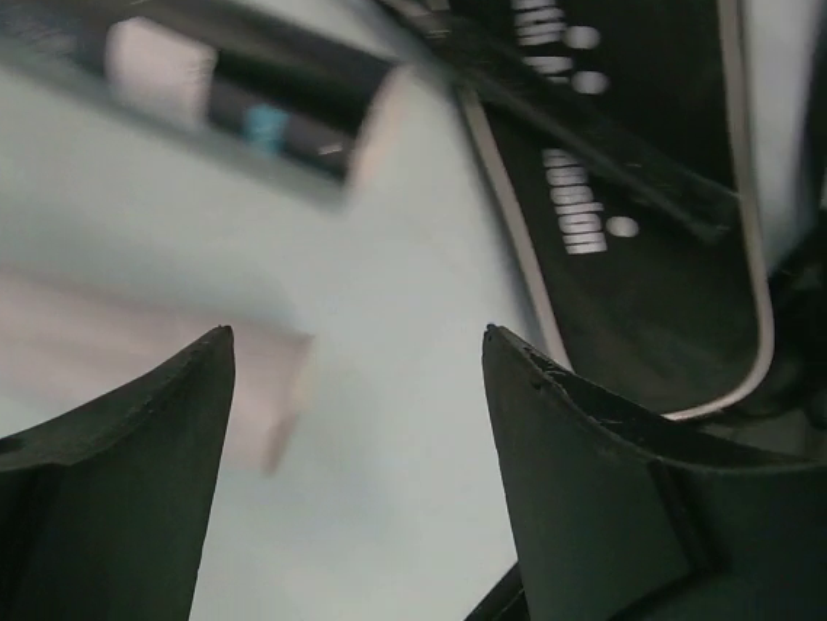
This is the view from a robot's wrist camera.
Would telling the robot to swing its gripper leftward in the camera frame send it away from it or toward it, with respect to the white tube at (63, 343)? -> Toward it
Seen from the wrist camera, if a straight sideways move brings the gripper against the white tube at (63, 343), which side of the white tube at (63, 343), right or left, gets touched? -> Right
